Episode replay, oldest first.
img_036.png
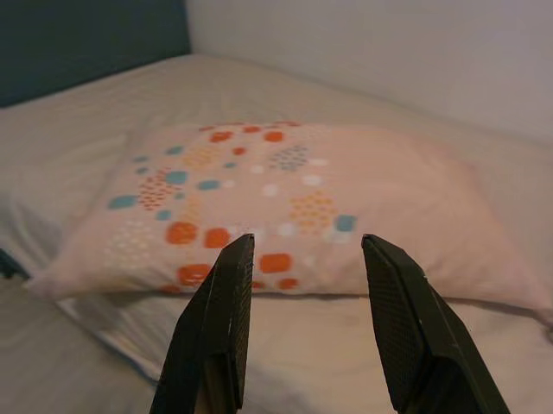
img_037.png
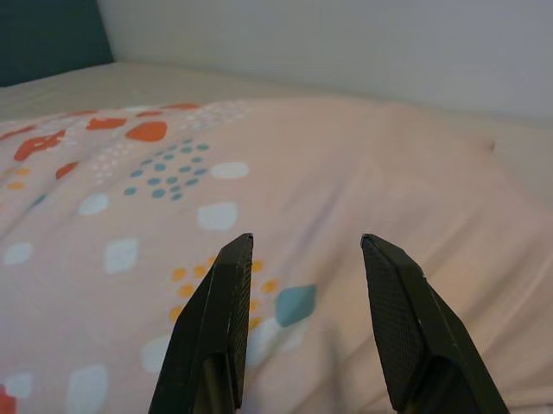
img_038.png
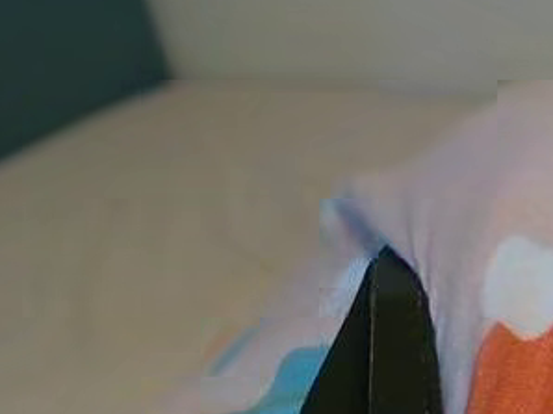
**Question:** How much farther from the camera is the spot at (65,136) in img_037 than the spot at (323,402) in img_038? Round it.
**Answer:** 0.18 m

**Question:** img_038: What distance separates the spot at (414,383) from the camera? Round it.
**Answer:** approx. 0.07 m

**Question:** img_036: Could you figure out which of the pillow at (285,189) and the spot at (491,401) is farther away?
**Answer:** the pillow at (285,189)

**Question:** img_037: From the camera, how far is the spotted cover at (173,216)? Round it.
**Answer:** approx. 0.19 m

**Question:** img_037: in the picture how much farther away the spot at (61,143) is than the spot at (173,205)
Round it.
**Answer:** approx. 0.05 m

